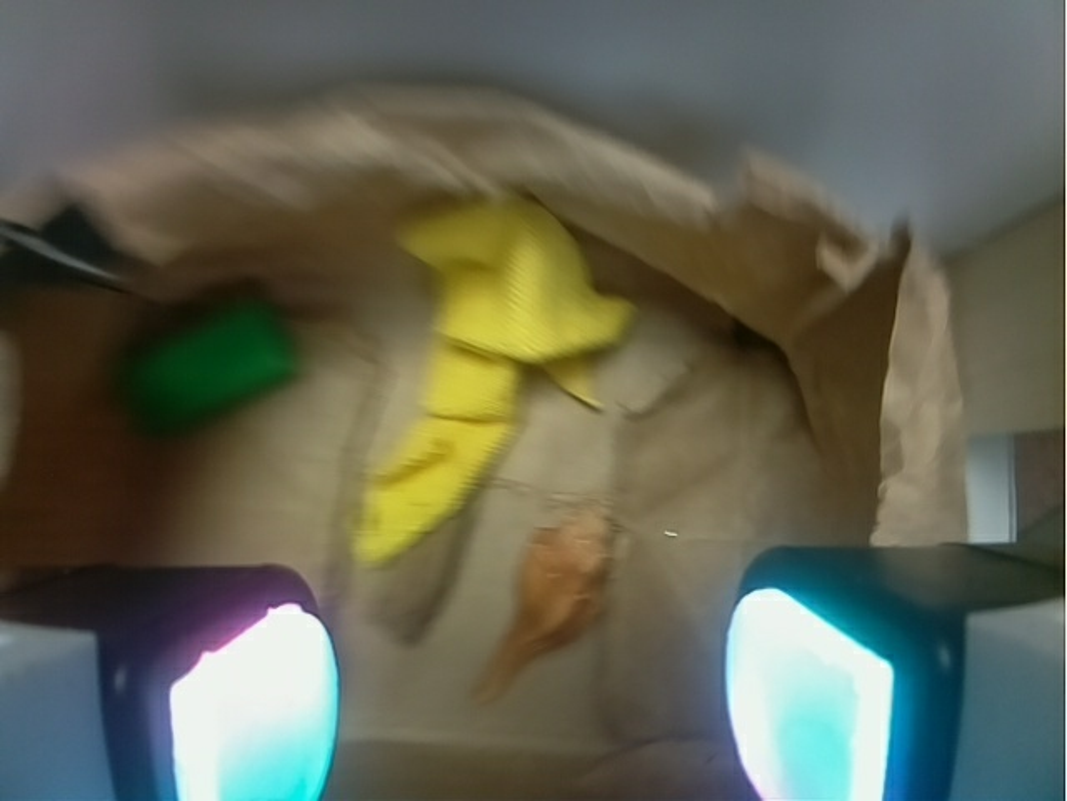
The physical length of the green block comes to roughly 3 in.
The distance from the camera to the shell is 7 in.
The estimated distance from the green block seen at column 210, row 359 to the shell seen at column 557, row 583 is 6 in.
